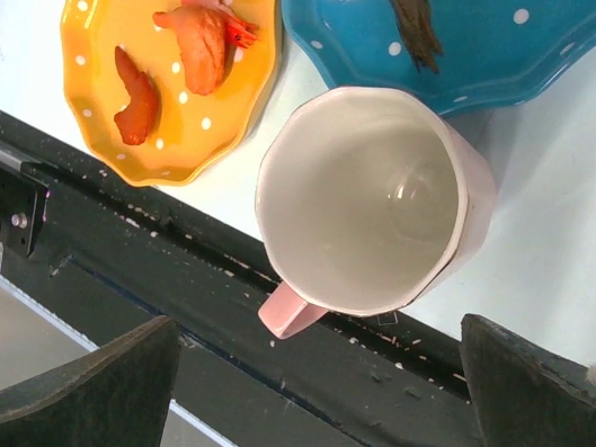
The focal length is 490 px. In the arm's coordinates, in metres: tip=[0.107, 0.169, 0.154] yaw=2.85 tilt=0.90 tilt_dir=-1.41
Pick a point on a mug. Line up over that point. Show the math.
Mug: at (377, 185)
Going straight down, the gripper lands at: (362, 310)
Error right in the picture ~ -0.028 m (measured parallel to the ground, though from here the point appears right of the landing spot)
Error up in the picture ~ 0.051 m
Picture right, in the arm's axes = (cos(yaw), sin(yaw)) = (cos(2.85), sin(2.85)) = (-0.958, 0.287)
Picture up, in the arm's axes = (-sin(yaw), cos(yaw)) = (-0.287, -0.958)
Move = error right * picture right + error up * picture up = -0.028 * (-0.958, 0.287) + 0.051 * (-0.287, -0.958) = (0.012, -0.057) m
Goal = tip + move = (0.107, 0.169) + (0.012, -0.057) = (0.119, 0.112) m
Length of the move = sqrt(0.012**2 + (-0.057)**2) = 0.058 m
Lined up already (within 0.02 m)? 0.058 >= 0.02, so no
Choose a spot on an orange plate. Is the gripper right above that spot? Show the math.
Orange plate: at (205, 123)
Going straight down, the gripper lands at: (362, 310)
Error right in the picture ~ -0.161 m
Error up in the picture ~ 0.099 m
Picture right, in the arm's axes = (cos(yaw), sin(yaw)) = (cos(2.85), sin(2.85)) = (-0.958, 0.287)
Picture up, in the arm's axes = (-sin(yaw), cos(yaw)) = (-0.287, -0.958)
Move = error right * picture right + error up * picture up = -0.161 * (-0.958, 0.287) + 0.099 * (-0.287, -0.958) = (0.126, -0.141) m
Goal = tip + move = (0.107, 0.169) + (0.126, -0.141) = (0.233, 0.028) m
Length of the move = sqrt(0.126**2 + (-0.141)**2) = 0.189 m
Lined up (within 0.02 m)? 0.189 >= 0.02, so no
